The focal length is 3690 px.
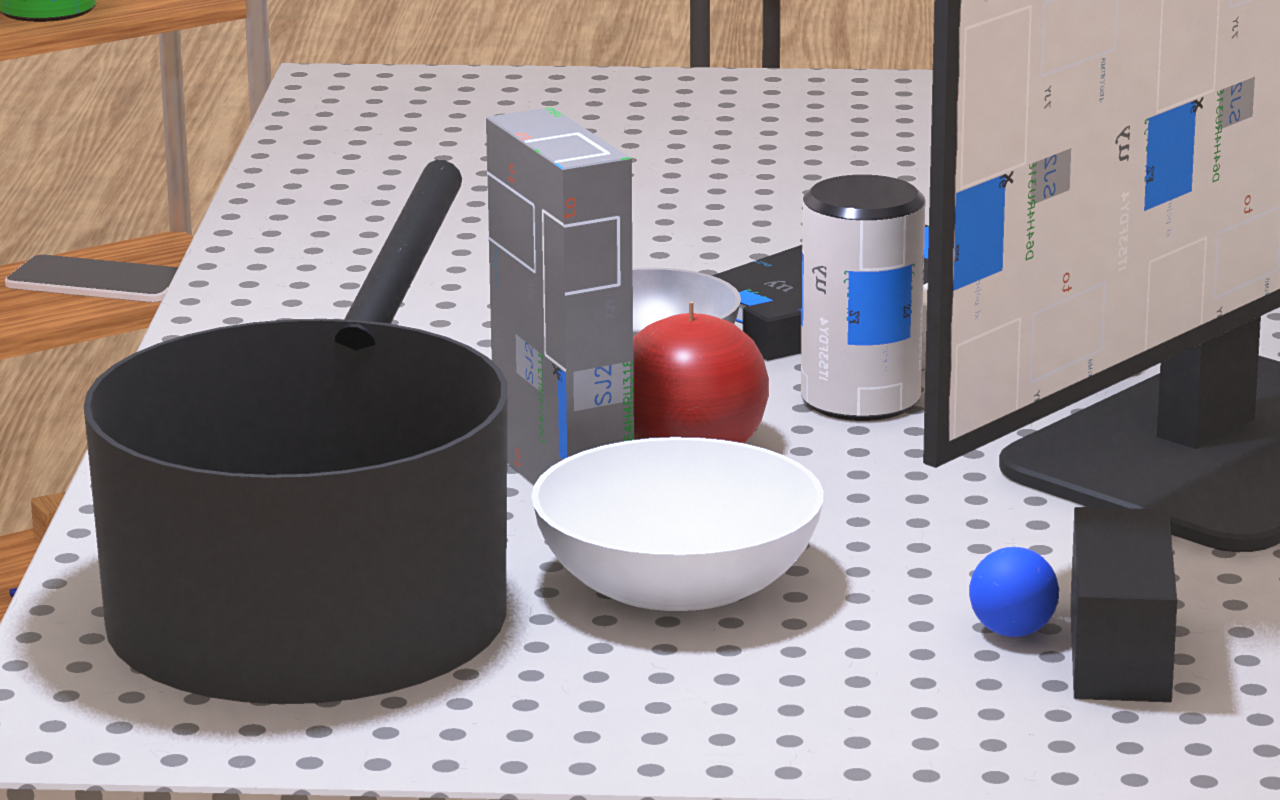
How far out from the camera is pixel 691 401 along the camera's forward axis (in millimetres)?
1916

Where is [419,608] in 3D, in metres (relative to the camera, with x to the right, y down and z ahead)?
(-0.102, 0.096, 1.703)

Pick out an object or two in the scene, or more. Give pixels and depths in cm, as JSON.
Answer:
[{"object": "pot", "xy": [314, 543], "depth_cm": 166.8}]

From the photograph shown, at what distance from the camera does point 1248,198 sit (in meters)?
1.90

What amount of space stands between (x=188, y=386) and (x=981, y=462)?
1.402 feet

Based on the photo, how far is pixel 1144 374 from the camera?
6.797 ft

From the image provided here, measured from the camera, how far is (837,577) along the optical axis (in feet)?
5.98

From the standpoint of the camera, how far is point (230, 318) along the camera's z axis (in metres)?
2.16

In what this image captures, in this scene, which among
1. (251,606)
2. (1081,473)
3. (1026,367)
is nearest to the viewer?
(251,606)

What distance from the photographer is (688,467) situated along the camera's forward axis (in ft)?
6.12

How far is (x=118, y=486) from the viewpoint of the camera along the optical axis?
1.70 metres

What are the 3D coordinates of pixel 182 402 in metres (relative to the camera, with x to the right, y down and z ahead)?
(-0.226, 0.001, 1.824)

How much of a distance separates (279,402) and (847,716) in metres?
0.35

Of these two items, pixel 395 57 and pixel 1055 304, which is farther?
pixel 395 57

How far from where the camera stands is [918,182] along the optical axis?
238.4cm

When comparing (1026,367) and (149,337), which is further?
(149,337)

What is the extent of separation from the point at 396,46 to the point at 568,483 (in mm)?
4110

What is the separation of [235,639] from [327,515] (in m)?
0.08
